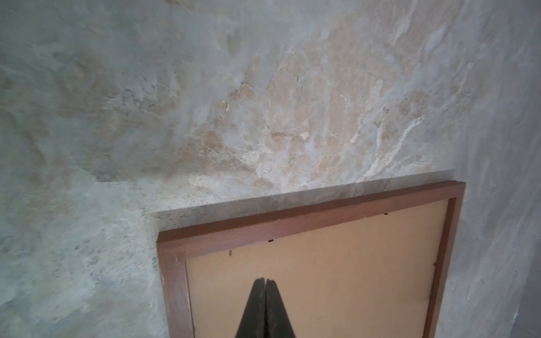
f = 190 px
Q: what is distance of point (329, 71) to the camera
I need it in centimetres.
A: 15.2 cm
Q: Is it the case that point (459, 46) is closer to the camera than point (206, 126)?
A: no
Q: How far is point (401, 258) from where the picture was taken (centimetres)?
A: 23.7 cm
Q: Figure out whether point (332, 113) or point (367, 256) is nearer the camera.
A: point (332, 113)
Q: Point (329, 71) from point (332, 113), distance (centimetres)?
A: 3.2 cm
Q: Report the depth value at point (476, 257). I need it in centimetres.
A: 32.5 cm
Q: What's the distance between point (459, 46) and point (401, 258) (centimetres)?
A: 23.5 cm
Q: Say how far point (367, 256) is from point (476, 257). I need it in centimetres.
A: 28.0 cm
